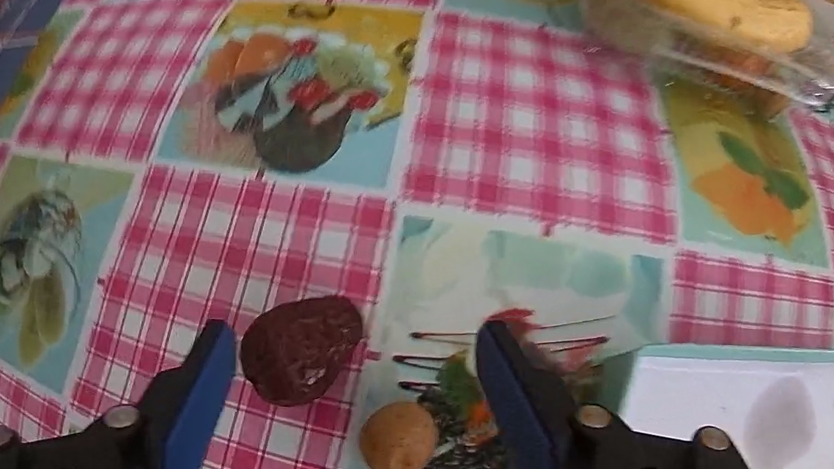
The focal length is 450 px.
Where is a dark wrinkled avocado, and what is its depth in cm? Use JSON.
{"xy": [301, 349], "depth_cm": 13.8}
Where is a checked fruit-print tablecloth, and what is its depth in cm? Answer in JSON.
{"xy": [536, 117], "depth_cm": 18.9}
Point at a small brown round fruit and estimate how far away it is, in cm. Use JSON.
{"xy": [397, 439], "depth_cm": 12.8}
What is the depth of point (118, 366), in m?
0.167
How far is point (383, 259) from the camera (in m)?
0.173
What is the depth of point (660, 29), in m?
0.160
